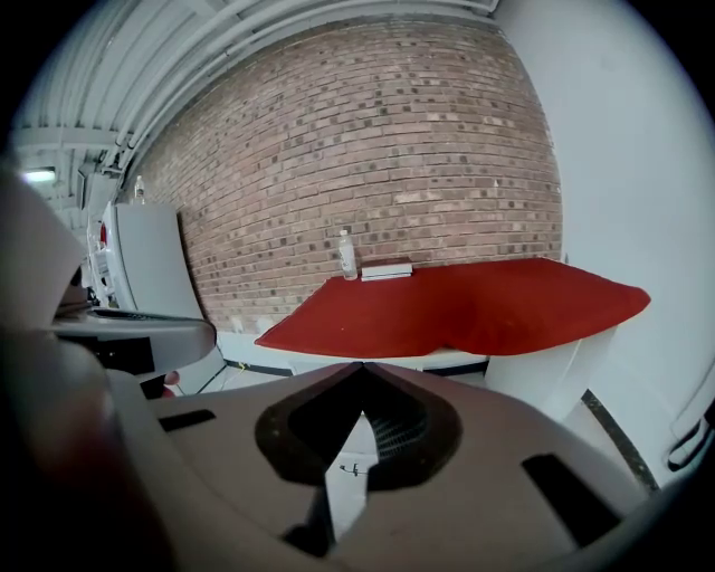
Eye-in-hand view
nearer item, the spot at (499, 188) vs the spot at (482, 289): spot at (482, 289)
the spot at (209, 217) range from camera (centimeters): 92
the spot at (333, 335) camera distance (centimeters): 34
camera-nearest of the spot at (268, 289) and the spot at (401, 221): spot at (401, 221)
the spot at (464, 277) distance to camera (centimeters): 57
